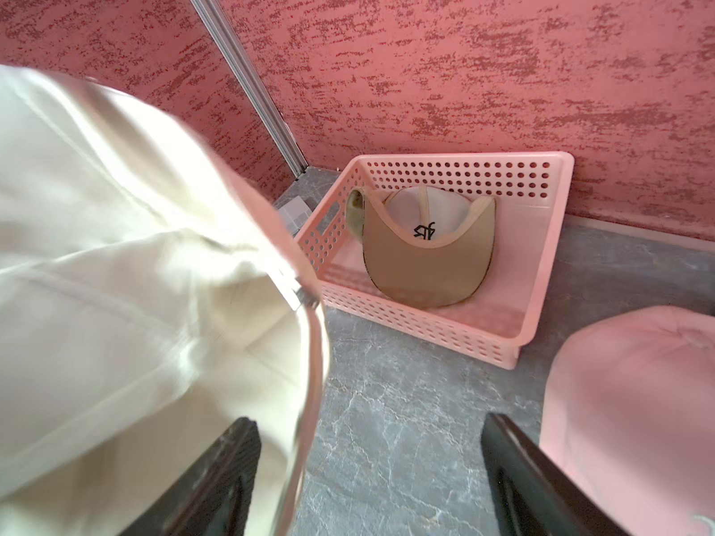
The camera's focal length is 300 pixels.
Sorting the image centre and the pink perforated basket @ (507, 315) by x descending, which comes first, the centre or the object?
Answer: The object.
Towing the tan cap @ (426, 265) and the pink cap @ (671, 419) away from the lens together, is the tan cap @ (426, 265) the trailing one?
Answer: No.
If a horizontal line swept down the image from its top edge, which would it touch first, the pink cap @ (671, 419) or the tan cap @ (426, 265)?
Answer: The tan cap.
